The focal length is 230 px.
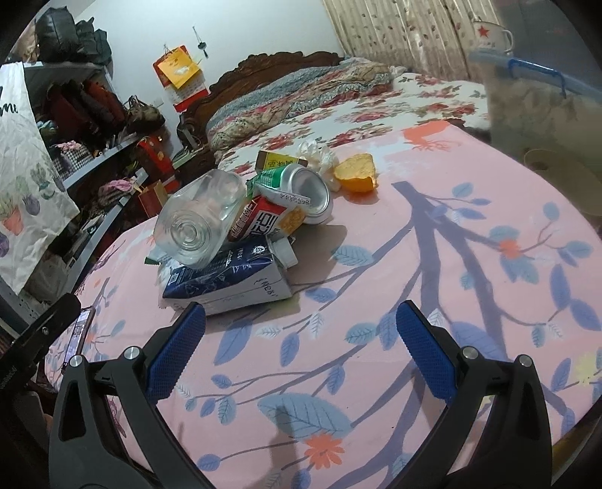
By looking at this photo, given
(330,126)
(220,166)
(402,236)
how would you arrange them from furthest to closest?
1. (220,166)
2. (330,126)
3. (402,236)

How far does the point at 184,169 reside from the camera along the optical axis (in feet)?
5.886

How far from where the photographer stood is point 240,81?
72.02 inches

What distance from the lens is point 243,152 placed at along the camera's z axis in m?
1.068

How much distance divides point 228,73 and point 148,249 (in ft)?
7.088

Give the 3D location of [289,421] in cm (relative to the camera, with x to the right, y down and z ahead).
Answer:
(-0.8, 13.0, 13.1)

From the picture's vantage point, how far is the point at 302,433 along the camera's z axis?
122 mm

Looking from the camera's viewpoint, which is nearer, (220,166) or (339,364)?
(339,364)

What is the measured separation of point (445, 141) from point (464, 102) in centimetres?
68.4

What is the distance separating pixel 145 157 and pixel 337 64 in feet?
6.934

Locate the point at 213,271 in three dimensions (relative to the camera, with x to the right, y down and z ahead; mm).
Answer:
(-78, 26, 197)

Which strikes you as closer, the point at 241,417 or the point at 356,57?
the point at 241,417

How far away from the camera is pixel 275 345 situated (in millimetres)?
183

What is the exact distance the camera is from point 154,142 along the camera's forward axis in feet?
5.711

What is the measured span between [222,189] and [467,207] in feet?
0.871

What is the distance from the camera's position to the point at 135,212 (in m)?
1.443

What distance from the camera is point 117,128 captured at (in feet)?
4.316
